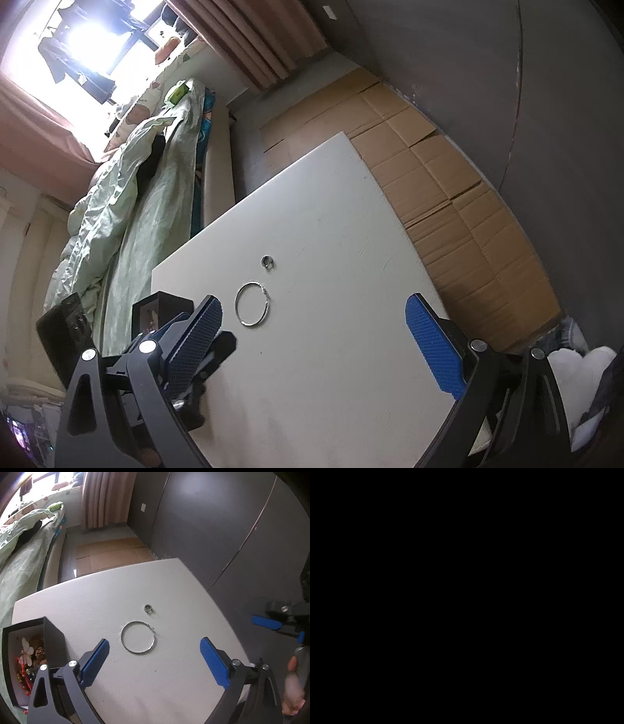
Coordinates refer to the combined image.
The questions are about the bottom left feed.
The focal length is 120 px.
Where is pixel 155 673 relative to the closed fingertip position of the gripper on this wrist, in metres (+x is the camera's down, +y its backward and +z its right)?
(0.062, -0.019, 0.001)

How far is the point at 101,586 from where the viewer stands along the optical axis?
207 mm

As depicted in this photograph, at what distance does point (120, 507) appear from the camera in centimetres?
103.6

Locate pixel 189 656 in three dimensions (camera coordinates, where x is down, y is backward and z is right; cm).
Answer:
(8.2, -17.4, 5.5)

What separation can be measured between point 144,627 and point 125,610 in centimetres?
4.3

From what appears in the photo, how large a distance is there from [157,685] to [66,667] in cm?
12.6

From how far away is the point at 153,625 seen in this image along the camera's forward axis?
0.190m

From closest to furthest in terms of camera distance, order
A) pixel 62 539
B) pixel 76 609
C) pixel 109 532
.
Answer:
pixel 76 609
pixel 62 539
pixel 109 532

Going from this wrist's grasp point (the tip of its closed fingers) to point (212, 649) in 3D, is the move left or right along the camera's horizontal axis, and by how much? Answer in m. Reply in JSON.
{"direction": "right", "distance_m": 0.046}

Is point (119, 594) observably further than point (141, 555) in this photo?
No

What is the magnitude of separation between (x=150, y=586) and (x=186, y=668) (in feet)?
0.533

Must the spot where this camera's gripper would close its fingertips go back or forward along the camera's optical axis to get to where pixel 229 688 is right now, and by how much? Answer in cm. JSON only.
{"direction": "back", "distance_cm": 8.9}

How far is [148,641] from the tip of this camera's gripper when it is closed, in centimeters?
4.9

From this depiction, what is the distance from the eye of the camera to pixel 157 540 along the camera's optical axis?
0.922 meters

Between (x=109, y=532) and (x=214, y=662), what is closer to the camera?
(x=214, y=662)

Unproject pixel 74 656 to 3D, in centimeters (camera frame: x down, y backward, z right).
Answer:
(7.5, -13.0, -11.6)

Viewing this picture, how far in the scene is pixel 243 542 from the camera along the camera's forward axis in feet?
1.196

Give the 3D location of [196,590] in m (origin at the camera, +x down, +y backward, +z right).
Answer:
(-0.032, -0.256, 0.095)

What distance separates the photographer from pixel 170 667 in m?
0.158

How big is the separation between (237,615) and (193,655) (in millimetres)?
501

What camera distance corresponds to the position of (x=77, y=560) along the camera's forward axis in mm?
832

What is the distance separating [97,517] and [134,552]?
2.401 feet

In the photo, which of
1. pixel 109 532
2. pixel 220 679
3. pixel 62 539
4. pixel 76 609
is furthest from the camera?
pixel 109 532

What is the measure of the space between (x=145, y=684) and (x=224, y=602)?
598mm

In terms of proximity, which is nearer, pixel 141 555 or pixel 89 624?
pixel 89 624

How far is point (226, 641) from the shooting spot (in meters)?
0.199

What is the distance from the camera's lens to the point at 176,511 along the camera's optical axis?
2.055ft
